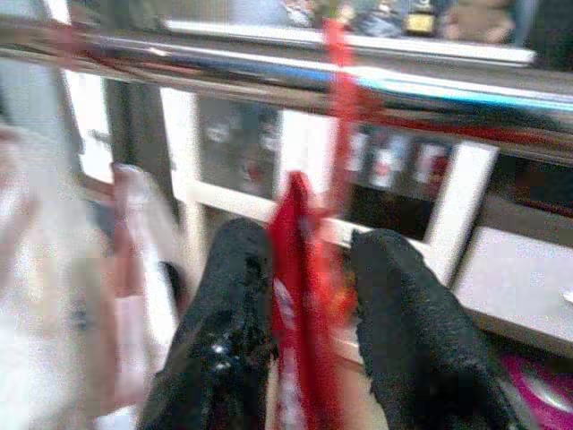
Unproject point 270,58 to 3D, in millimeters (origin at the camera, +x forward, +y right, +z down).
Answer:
(120, -4, -50)

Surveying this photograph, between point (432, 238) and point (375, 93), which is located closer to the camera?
point (375, 93)

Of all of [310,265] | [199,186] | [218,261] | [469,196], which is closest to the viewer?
[218,261]

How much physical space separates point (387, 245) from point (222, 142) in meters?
0.946

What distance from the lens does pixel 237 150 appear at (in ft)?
3.233

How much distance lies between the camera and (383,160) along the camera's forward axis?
0.831m

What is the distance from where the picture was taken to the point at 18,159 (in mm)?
319

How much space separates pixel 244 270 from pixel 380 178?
823 millimetres

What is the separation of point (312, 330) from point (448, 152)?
2.444 ft

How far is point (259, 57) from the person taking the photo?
12.3cm

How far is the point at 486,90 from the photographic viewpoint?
3.97 inches

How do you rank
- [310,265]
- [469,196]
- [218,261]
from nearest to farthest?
[218,261], [310,265], [469,196]

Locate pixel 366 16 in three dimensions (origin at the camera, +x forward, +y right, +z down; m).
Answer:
(0.919, 0.215, -0.491)

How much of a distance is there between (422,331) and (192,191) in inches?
40.47

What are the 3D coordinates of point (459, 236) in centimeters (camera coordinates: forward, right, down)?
(81.5, 40.2, 6.2)

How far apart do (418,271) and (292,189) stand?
0.062 metres

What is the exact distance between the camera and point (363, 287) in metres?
0.092

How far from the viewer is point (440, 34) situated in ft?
2.933

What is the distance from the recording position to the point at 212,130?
0.985 m

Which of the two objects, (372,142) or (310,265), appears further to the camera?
(372,142)

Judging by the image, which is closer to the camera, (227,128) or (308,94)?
(308,94)

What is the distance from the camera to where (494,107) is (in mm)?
101
